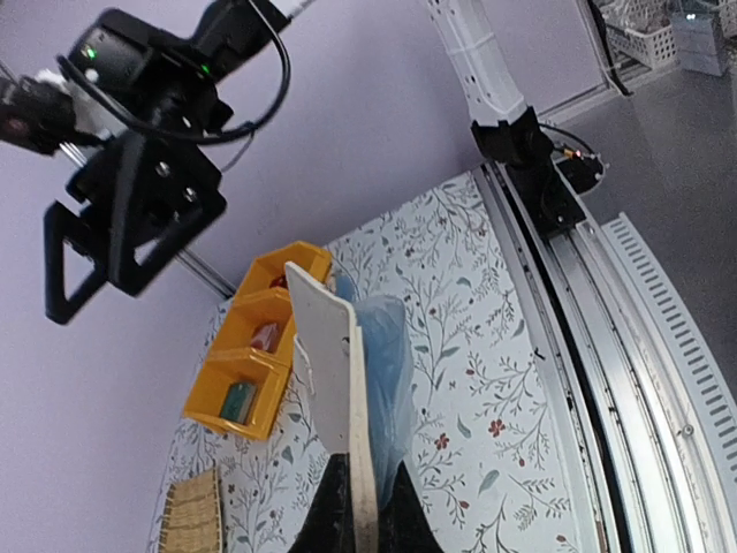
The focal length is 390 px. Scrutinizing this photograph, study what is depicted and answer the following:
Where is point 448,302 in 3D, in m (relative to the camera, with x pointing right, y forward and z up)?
(0.113, 0.522, -0.042)

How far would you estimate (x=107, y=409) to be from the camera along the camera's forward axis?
602mm

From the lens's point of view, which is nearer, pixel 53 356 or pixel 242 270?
pixel 53 356

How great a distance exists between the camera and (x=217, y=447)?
60.4cm

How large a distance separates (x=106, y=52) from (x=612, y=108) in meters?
0.72

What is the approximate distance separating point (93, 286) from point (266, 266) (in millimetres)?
593

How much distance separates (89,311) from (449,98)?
2.656ft

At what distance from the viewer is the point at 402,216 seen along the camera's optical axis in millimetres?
726

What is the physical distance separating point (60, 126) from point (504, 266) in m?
0.50

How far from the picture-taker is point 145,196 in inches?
6.47

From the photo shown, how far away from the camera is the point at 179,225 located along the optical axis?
19.0cm

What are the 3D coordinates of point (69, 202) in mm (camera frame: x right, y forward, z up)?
(-644, 681, 150)

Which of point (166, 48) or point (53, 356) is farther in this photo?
point (53, 356)

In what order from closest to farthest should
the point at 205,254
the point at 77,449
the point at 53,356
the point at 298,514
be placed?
the point at 298,514
the point at 77,449
the point at 53,356
the point at 205,254

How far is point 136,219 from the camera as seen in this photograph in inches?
6.29

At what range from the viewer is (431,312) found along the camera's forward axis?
52.8 cm

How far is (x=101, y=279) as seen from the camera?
216 mm

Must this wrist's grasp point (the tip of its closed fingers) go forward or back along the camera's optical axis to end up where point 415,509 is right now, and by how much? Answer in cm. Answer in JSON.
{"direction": "back", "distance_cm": 2.7}

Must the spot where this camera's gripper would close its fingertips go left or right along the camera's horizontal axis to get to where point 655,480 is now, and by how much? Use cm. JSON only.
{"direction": "right", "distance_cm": 24.7}

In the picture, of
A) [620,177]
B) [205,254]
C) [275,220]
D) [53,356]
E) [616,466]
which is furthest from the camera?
[205,254]

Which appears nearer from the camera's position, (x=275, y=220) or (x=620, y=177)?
(x=620, y=177)

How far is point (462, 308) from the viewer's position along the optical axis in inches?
19.77

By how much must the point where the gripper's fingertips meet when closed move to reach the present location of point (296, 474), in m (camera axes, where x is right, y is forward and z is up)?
(-0.092, 0.381, -0.221)

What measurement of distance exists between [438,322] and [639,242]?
28.0 cm

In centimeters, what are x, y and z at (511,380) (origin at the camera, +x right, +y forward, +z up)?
(15.9, 39.4, -11.9)

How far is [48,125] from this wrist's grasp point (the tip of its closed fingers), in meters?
0.22

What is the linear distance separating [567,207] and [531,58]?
0.32m
